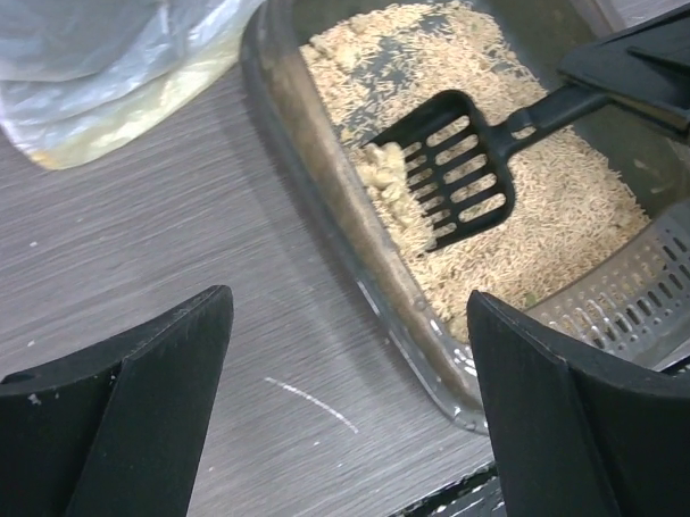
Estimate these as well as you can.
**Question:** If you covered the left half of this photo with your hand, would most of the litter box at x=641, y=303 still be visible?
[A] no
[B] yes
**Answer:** B

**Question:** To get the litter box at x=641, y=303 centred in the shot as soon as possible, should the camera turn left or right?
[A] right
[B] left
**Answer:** A

